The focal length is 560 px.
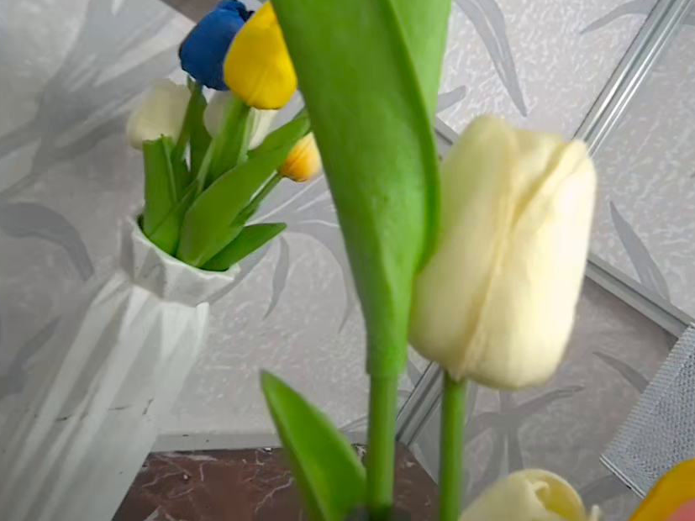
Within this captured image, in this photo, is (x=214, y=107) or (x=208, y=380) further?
(x=208, y=380)

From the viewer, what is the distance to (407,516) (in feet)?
0.301

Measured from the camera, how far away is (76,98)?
15.96 inches

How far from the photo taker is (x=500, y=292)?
0.293 feet

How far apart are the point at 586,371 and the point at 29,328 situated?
662 mm

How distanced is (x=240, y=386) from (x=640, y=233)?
1.838 feet

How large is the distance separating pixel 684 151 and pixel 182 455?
715mm

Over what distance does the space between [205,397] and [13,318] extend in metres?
0.227

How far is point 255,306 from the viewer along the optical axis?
616 millimetres

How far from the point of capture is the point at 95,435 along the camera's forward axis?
0.330 m

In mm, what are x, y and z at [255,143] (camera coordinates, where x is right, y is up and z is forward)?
(-51, 62, 320)

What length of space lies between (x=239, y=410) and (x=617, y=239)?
0.547 metres

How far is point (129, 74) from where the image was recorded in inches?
16.43

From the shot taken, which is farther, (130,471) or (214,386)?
(214,386)

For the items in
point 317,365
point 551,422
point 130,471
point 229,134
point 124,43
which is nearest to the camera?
point 229,134

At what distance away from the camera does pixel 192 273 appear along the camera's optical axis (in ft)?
1.031

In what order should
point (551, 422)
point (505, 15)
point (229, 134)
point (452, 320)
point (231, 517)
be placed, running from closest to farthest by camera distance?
point (452, 320)
point (229, 134)
point (231, 517)
point (505, 15)
point (551, 422)

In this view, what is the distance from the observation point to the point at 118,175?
452 millimetres

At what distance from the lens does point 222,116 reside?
0.289 m

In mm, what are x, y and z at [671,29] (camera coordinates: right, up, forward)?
(470, 312, 770)

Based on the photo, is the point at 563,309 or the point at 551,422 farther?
the point at 551,422

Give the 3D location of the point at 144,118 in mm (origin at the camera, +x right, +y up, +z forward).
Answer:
(-108, 72, 307)
